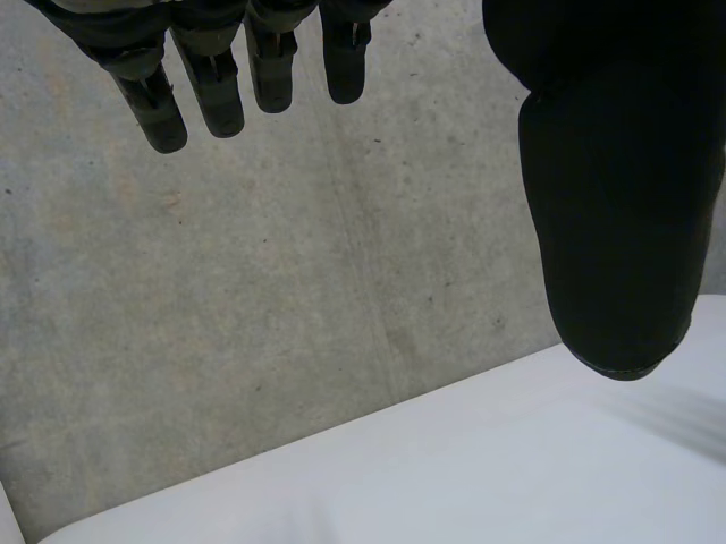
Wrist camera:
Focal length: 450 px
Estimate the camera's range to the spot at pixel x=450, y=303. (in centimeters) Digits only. 75.9
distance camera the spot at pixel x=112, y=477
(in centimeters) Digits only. 64.4
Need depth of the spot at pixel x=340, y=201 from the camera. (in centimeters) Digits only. 70.1
